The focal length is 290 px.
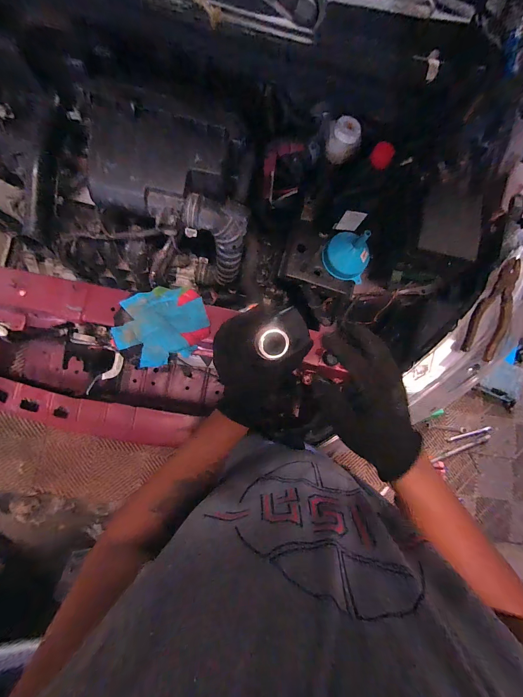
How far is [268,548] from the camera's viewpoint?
243 mm

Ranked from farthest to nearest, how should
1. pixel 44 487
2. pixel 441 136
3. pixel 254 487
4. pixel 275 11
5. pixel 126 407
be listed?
pixel 44 487 → pixel 126 407 → pixel 441 136 → pixel 275 11 → pixel 254 487

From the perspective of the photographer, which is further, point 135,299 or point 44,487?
point 44,487

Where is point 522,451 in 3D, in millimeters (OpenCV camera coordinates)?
(1442, 568, 1608)

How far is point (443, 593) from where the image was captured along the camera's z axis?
0.241 meters

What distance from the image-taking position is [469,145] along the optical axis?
2.001 ft

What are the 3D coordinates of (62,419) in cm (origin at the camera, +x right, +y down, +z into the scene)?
(-52.5, 18.7, 76.1)

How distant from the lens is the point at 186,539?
0.867 feet

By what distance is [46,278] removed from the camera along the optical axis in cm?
52.6

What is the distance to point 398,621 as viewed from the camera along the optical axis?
0.205 meters

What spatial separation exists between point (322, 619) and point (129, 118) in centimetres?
67.7

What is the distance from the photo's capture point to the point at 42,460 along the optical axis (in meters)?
1.240

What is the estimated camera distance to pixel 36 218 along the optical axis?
1.720ft

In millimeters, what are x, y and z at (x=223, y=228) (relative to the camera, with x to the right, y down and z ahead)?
(-73, -226, 544)

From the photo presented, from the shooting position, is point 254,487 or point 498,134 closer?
point 254,487

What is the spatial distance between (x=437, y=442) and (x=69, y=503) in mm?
1758

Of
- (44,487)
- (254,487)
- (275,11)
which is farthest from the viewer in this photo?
(44,487)

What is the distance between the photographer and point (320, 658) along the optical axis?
6.73 inches

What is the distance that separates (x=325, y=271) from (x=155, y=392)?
2.494ft

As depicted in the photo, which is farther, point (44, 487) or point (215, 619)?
point (44, 487)

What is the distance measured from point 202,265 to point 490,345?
25.21 inches

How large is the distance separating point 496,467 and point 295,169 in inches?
71.14

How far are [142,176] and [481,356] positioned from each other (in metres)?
0.706
